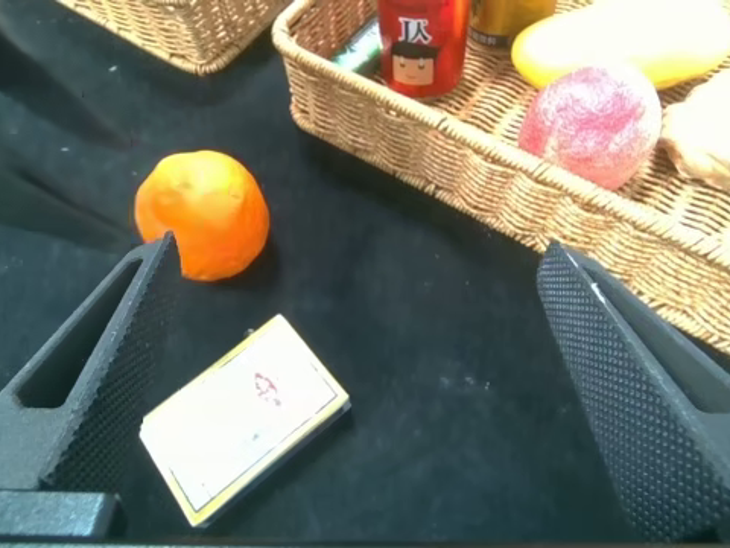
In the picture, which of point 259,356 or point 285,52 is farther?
point 285,52

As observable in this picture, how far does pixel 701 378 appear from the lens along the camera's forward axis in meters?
0.093

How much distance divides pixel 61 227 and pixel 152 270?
0.116 meters

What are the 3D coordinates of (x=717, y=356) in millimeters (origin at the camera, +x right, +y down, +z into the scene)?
(182, 43, 271)

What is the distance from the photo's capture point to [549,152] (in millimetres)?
278

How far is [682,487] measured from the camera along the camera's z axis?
3.24 inches

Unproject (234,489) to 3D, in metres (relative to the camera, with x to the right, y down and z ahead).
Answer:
(-0.063, 0.104, 0.233)

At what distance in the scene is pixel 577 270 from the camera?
0.118m

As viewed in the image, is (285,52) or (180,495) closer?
(180,495)

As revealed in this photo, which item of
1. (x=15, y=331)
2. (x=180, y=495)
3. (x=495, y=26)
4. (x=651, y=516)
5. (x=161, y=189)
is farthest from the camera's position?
(x=495, y=26)

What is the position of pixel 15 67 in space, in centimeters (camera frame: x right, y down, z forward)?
(-17.4, -10.3, 23.1)

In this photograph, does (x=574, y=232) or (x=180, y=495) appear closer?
(x=180, y=495)

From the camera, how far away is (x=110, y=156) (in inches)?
14.04

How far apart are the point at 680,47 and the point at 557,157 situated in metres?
0.116

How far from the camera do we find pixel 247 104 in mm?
373

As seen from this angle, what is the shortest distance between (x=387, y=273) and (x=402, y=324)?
0.034 m

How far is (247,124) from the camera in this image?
363 millimetres

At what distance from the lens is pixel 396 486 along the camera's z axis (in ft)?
0.808

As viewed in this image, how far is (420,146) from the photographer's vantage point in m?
0.297

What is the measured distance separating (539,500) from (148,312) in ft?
0.702

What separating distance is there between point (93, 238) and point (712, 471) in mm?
215

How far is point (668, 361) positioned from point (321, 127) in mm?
287

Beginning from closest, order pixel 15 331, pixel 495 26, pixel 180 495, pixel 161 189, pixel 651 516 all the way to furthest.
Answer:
1. pixel 651 516
2. pixel 180 495
3. pixel 161 189
4. pixel 15 331
5. pixel 495 26
